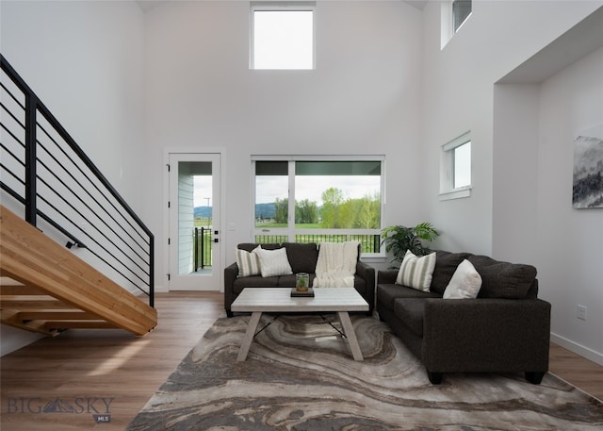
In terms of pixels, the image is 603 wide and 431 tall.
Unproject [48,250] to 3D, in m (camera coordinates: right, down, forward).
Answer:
(-1.50, 0.21, 1.82)

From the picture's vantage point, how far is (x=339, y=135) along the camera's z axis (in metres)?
4.84

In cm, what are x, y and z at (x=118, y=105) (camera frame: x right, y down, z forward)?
(-256, -154, 429)

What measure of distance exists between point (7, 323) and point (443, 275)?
392cm

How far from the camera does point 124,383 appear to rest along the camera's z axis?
217cm

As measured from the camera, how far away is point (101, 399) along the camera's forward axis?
6.49 feet

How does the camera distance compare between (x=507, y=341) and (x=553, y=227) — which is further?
(x=553, y=227)

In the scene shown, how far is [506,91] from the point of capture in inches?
121

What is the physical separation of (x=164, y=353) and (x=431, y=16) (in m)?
5.44

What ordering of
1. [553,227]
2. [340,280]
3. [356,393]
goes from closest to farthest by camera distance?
[356,393], [553,227], [340,280]

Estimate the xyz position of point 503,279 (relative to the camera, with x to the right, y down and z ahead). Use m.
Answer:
(1.50, 0.47, 2.27)

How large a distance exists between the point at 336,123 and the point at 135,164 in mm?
3163

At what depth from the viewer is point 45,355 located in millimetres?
2611

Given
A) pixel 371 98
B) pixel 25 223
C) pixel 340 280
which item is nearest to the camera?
pixel 25 223

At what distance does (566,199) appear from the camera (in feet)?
9.21

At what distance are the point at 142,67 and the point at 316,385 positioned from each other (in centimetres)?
513

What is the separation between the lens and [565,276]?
2816 mm

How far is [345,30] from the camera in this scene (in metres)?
4.82

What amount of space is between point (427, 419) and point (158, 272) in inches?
170

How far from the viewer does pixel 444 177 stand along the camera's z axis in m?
4.22

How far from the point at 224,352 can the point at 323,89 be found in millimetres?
3985

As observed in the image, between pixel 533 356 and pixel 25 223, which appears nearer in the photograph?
pixel 25 223

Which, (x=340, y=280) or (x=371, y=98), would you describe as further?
(x=371, y=98)
